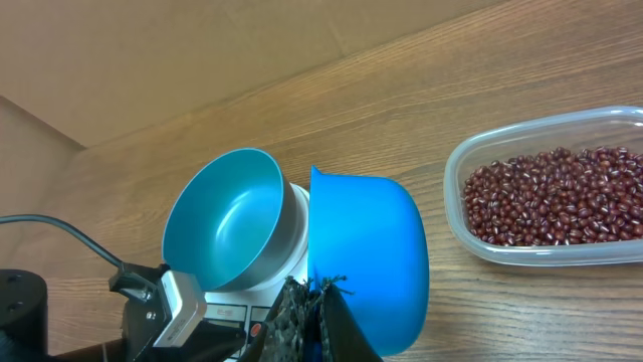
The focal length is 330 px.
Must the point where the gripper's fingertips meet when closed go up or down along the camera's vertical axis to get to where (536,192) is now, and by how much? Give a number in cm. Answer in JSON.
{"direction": "up", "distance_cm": 2.4}

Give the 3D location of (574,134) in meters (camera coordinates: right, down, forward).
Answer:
(0.209, -0.037, 0.264)

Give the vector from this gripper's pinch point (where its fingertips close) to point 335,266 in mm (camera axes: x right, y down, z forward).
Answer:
(5, -11, -7)

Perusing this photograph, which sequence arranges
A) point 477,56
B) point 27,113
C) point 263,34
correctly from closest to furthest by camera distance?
1. point 477,56
2. point 263,34
3. point 27,113

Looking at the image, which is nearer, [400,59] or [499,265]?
[499,265]

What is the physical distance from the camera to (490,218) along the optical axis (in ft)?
0.89

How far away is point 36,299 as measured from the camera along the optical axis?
7.87 inches

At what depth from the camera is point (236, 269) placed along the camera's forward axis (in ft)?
1.28

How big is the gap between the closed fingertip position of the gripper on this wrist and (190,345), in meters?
0.23

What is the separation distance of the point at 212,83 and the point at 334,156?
0.35 m

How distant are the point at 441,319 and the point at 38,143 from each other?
1.07m

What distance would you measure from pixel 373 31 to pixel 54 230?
828mm

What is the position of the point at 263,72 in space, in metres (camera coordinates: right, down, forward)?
(-0.105, -0.202, 0.619)

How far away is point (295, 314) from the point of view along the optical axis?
7.1 centimetres

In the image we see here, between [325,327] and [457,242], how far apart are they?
0.29 meters

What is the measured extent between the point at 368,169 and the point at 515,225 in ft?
0.63

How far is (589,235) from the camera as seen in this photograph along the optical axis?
0.762 ft

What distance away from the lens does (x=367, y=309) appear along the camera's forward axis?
0.09m

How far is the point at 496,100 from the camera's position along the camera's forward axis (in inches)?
15.03

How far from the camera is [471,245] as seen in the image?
248 mm

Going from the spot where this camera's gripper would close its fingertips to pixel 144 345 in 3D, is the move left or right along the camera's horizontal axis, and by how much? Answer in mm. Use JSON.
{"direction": "left", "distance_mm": 125}

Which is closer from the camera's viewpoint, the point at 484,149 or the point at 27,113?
the point at 484,149

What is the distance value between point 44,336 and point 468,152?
13.57 inches

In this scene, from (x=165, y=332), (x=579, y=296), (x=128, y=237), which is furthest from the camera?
(x=128, y=237)

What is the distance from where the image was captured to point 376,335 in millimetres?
89

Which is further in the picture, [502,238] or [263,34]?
[263,34]

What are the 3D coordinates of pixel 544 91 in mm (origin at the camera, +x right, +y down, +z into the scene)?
(251, -98, 360)
